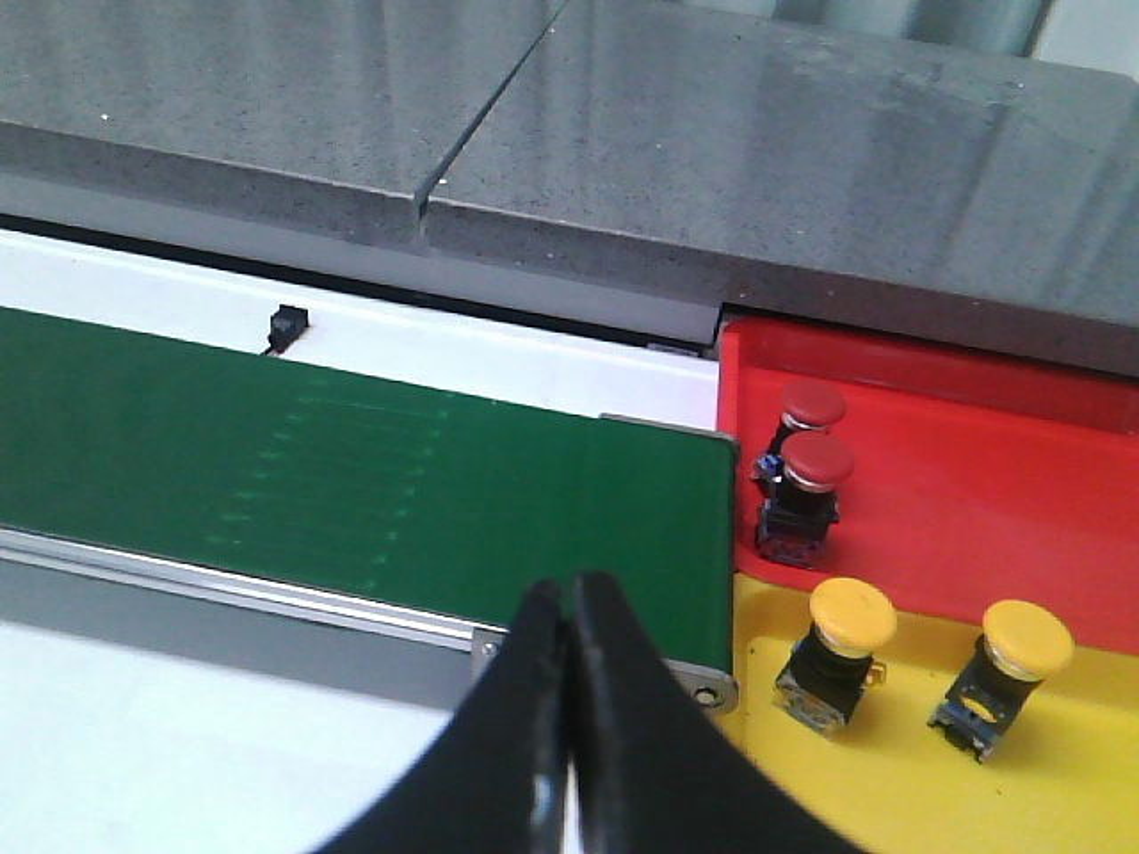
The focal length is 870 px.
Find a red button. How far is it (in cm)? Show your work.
Position in the image: (815, 404)
Edges: (783, 402), (844, 402)
Size in the image = 844 - 783 = 61 px
Real size ≈ 3.4 cm
Depth = focal length · real size / size in the image = 870 · 3.4 / 61 = 48.5 cm
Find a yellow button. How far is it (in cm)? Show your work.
Position in the image: (851, 612)
Edges: (835, 578), (872, 651)
Size in the image = √((872 - 835)² + (651 - 578)²) = 82 px
Real size ≈ 3.6 cm
Depth = focal length · real size / size in the image = 870 · 3.6 / 82 = 38.2 cm
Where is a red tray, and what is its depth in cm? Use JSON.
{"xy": [990, 490], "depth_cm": 57.0}
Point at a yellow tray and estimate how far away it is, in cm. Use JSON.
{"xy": [887, 783], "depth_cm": 40.5}
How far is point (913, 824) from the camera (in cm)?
39.1
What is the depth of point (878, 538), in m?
0.525
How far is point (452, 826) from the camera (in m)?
0.063
